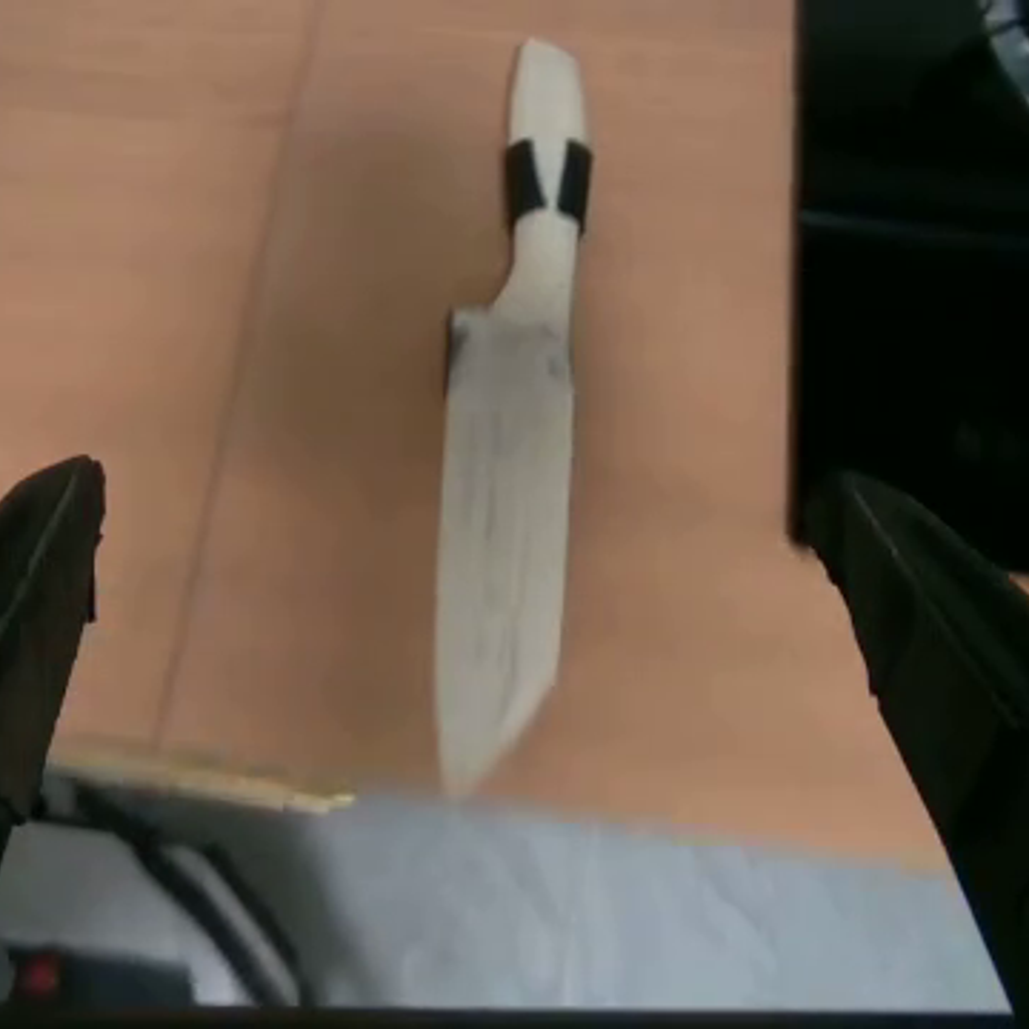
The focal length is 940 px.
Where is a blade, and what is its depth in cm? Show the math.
Position in the image: (501, 558)
Opposite edges: (446, 414), (572, 421)
Size in the image = sqrt((572 - 446)**2 + (421 - 414)**2) = 126 px
Real size ~ 4.6 cm
Distance = focal length * real size / size in the image = 940 * 4.6 / 126 = 34.3 cm
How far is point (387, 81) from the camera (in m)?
0.41
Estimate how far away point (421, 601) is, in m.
0.34
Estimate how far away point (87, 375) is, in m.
0.36
